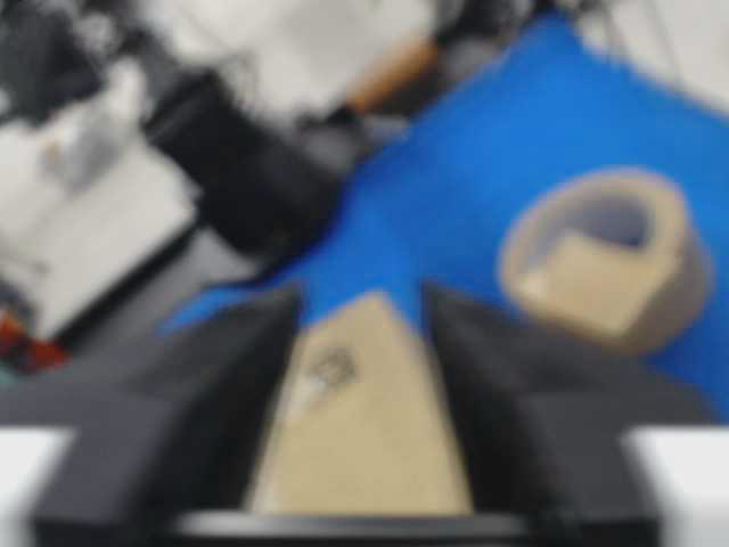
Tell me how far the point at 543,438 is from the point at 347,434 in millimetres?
237

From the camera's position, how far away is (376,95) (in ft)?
2.60

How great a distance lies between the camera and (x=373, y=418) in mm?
298

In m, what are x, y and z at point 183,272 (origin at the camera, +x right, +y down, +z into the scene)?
(-0.193, 0.005, 0.831)

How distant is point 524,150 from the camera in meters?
0.56

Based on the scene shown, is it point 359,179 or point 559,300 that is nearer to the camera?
point 559,300

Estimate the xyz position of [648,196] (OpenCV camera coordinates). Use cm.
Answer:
(15.6, -3.8, 38.1)

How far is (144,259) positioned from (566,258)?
2.125 feet

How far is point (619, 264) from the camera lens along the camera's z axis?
1.189 ft

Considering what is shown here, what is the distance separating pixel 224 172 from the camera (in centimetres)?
66.1

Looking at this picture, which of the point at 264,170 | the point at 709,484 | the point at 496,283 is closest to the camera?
the point at 709,484

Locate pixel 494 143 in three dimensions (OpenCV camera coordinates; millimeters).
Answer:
(118, -103, 597)

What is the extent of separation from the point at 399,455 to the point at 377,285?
0.29 m

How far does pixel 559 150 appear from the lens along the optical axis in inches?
21.22

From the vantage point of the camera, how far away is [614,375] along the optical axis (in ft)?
0.28

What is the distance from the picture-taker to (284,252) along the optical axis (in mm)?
665

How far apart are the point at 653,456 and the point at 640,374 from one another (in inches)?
0.80

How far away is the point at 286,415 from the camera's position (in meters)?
0.33

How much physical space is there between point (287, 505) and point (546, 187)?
0.32m

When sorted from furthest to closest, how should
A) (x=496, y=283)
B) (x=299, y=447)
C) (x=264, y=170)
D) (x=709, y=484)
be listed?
(x=264, y=170) → (x=496, y=283) → (x=299, y=447) → (x=709, y=484)

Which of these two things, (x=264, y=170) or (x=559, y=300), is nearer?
(x=559, y=300)

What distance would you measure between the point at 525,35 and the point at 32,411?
0.70 metres

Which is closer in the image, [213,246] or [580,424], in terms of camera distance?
[580,424]
